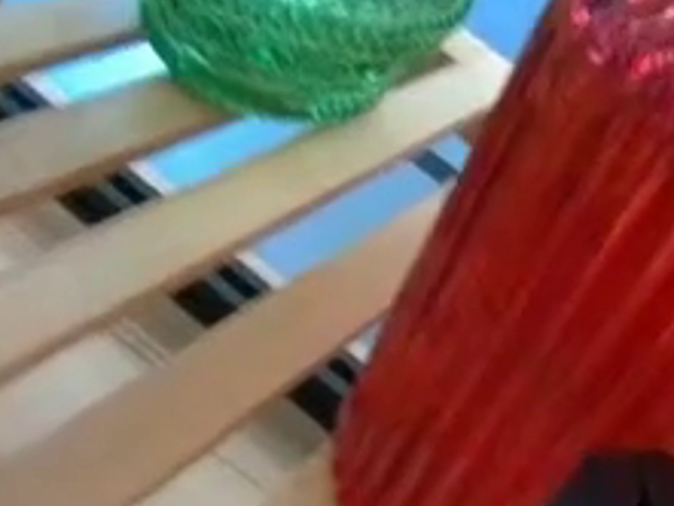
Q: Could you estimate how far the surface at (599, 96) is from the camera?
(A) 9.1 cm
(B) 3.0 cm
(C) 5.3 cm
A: (A)
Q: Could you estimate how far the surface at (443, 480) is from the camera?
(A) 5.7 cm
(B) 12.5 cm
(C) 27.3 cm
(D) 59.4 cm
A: (B)
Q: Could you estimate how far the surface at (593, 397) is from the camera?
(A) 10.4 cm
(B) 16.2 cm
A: (A)
